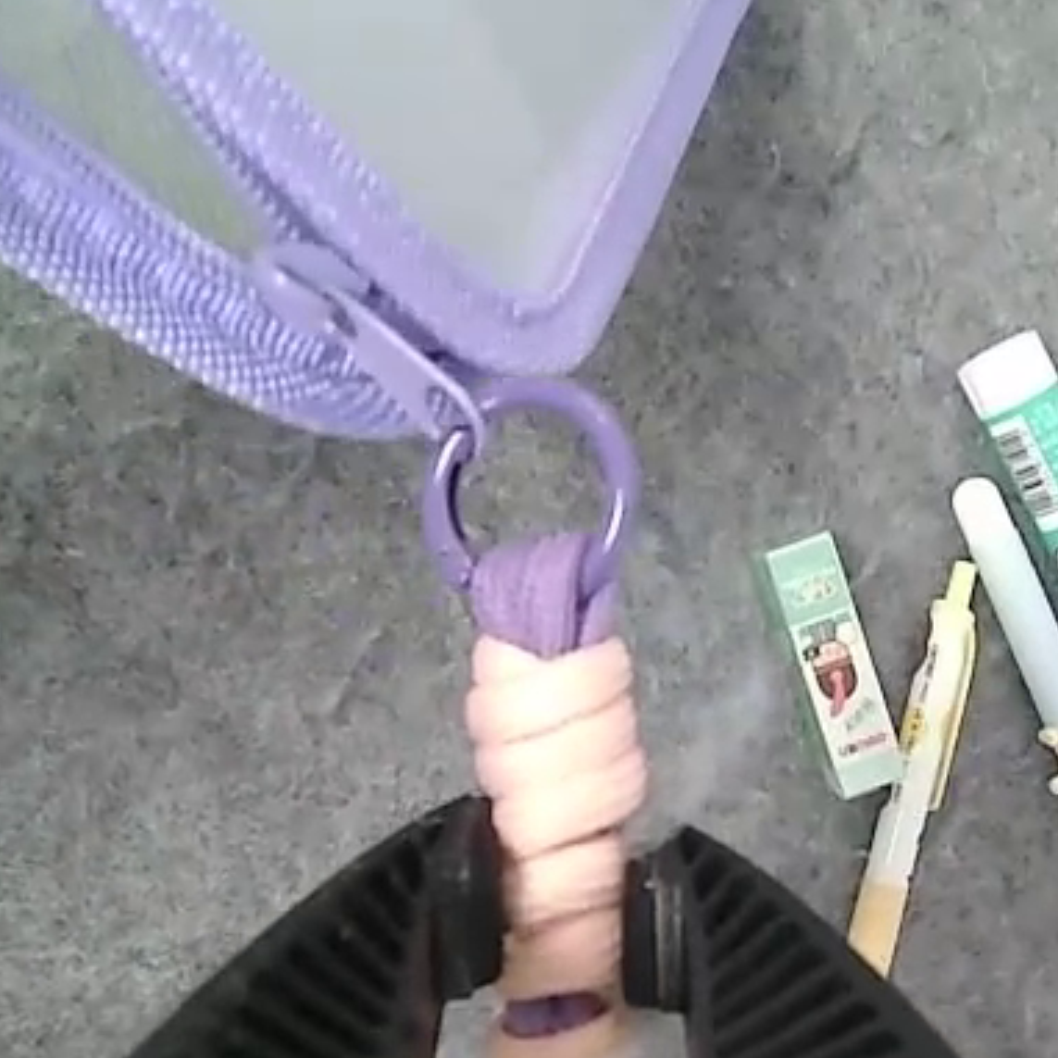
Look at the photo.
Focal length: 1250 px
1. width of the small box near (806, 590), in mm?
16
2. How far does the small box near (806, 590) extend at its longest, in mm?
59
